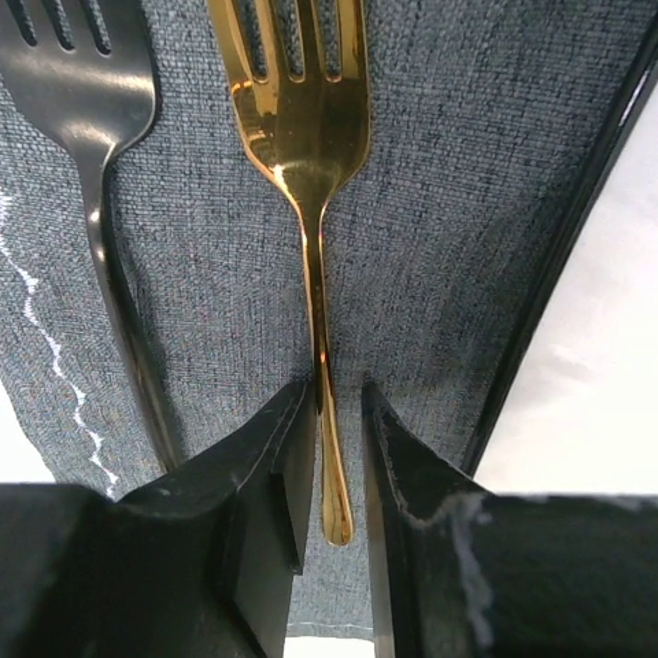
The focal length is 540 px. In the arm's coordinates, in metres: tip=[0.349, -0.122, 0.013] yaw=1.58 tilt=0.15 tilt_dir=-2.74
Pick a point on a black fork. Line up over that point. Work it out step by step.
Black fork: pixel (74, 61)
Spot straight below the gripper: (336, 392)
Offset right in the picture ≈ -0.042 m
Offset up in the picture ≈ 0.087 m
Picture right, in the arm's axes = (cos(yaw), sin(yaw)) = (cos(1.58), sin(1.58)) = (-0.009, 1.000)
Picture up, in the arm's axes = (-sin(yaw), cos(yaw)) = (-1.000, -0.009)
Move = offset right × picture right + offset up × picture up = -0.042 × (-0.009, 1.000) + 0.087 × (-1.000, -0.009) = (-0.087, -0.043) m
Goal = tip + move = (0.349, -0.122) + (-0.087, -0.043) = (0.262, -0.165) m
Distance to move = √((-0.087)² + (-0.043)²) = 0.097 m
Lined up before moving (within 0.02 m)? 0.097 ≥ 0.02, so no
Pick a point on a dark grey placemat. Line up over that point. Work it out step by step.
Dark grey placemat: pixel (494, 89)
Spot straight below the gripper: (336, 392)
Offset right in the picture ≈ 0.029 m
Offset up in the picture ≈ 0.083 m
Picture right, in the arm's axes = (cos(yaw), sin(yaw)) = (cos(1.58), sin(1.58)) = (-0.009, 1.000)
Picture up, in the arm's axes = (-sin(yaw), cos(yaw)) = (-1.000, -0.009)
Move = offset right × picture right + offset up × picture up = 0.029 × (-0.009, 1.000) + 0.083 × (-1.000, -0.009) = (-0.083, 0.028) m
Goal = tip + move = (0.349, -0.122) + (-0.083, 0.028) = (0.266, -0.094) m
Distance to move = √((-0.083)² + 0.028²) = 0.088 m
Lined up before moving (within 0.02 m)? 0.088 ≥ 0.02, so no
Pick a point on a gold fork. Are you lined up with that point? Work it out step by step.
Gold fork: pixel (302, 124)
Spot straight below the gripper: (336, 392)
Offset right in the picture ≈ -0.003 m
Offset up in the picture ≈ 0.077 m
Picture right, in the arm's axes = (cos(yaw), sin(yaw)) = (cos(1.58), sin(1.58)) = (-0.009, 1.000)
Picture up, in the arm's axes = (-sin(yaw), cos(yaw)) = (-1.000, -0.009)
Move = offset right × picture right + offset up × picture up = -0.003 × (-0.009, 1.000) + 0.077 × (-1.000, -0.009) = (-0.077, -0.004) m
Goal = tip + move = (0.349, -0.122) + (-0.077, -0.004) = (0.272, -0.126) m
Distance to move = √((-0.077)² + (-0.004)²) = 0.077 m
Lined up (within 0.02 m)? 0.077 ≥ 0.02, so no
